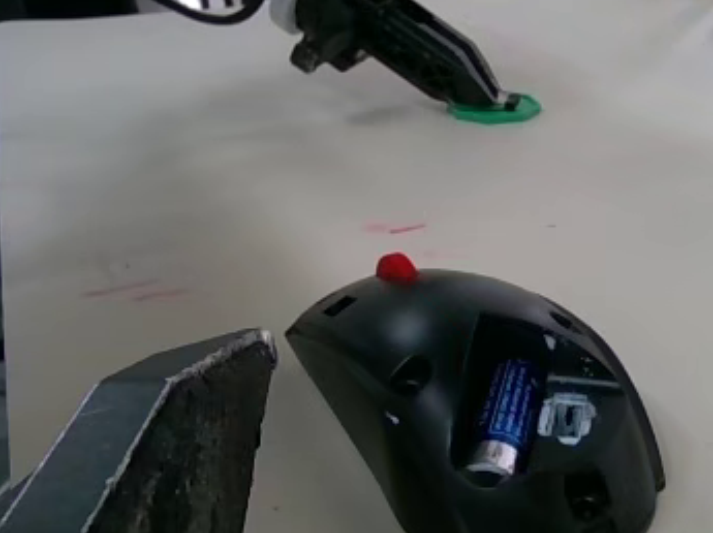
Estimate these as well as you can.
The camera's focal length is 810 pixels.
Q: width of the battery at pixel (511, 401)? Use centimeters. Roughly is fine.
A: 1 cm.
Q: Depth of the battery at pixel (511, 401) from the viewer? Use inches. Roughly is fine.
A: 7 in.
